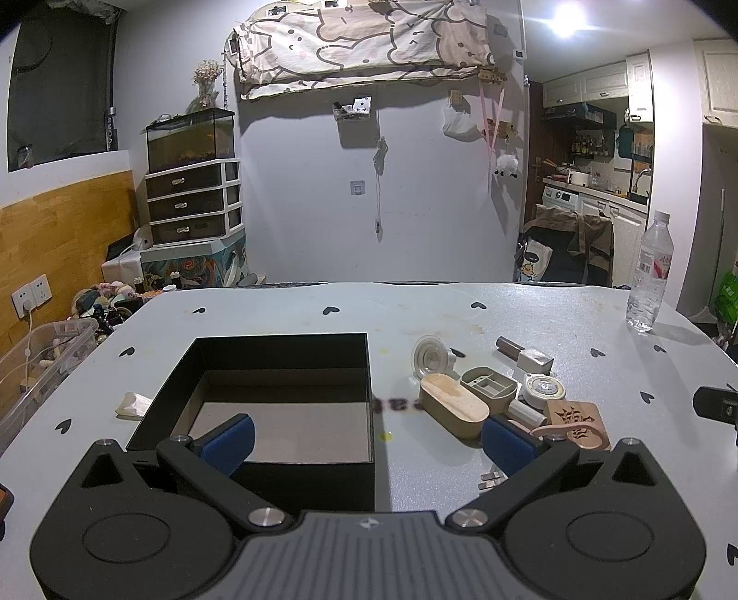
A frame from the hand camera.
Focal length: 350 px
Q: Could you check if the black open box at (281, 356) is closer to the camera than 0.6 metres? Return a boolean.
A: True
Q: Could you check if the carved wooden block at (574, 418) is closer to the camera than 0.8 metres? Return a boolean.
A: True
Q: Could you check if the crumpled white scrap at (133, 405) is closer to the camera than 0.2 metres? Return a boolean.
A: False
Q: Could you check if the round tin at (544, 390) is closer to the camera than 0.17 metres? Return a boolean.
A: False
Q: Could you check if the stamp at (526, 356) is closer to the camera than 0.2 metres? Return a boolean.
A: False
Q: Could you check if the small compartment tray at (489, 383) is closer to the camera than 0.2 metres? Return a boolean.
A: False
